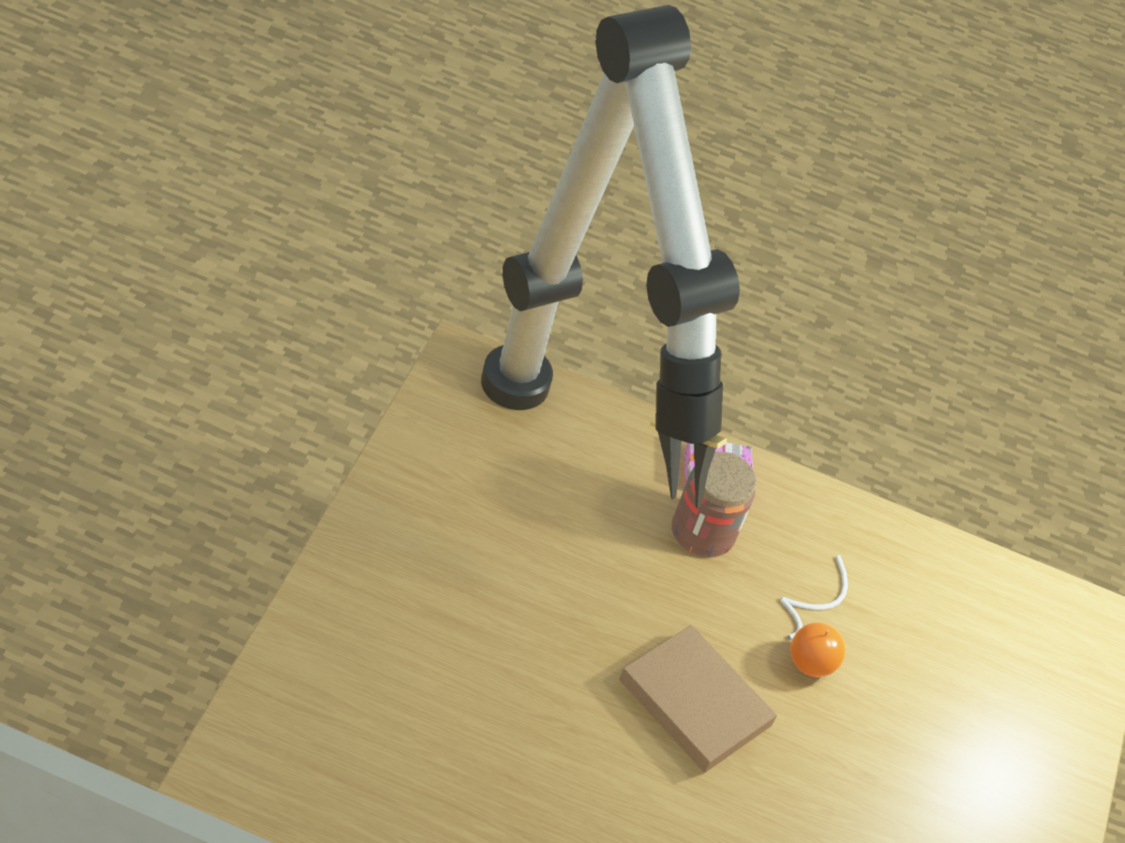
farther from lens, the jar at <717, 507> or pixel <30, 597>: pixel <30, 597>
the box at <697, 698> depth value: 2.14 m
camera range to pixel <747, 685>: 2.16 m
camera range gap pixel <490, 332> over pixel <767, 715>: 1.19 m
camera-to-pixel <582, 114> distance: 3.76 m
